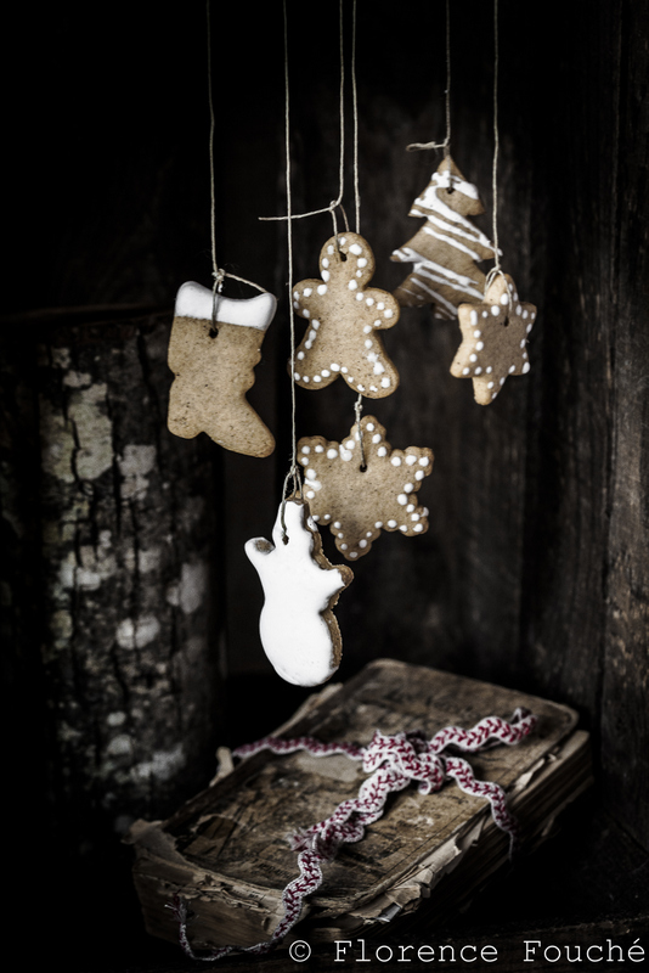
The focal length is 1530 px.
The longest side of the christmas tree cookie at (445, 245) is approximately 6.3 cm.
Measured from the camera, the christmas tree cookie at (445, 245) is 62.4 cm away.
